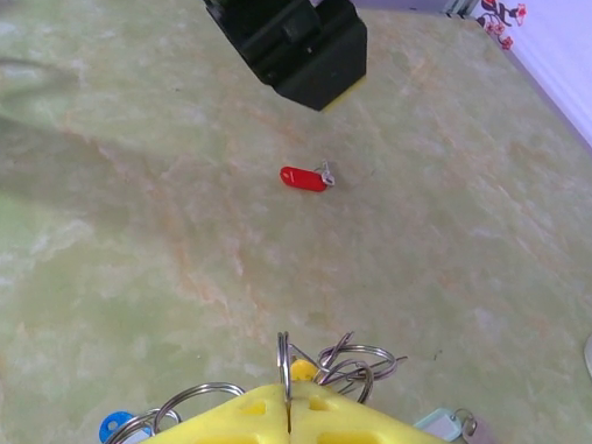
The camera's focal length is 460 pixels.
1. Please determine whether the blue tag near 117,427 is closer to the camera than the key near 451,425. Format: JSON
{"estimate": true}
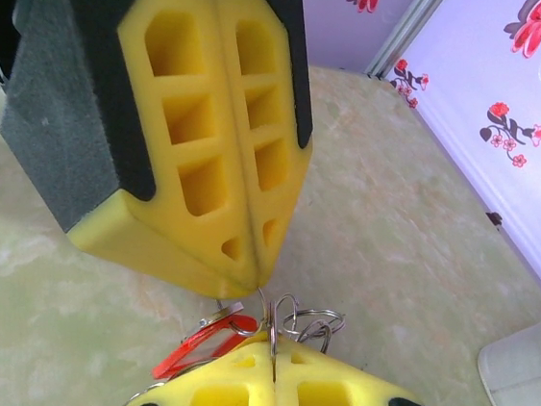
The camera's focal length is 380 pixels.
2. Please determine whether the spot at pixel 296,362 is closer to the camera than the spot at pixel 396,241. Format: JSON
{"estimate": true}
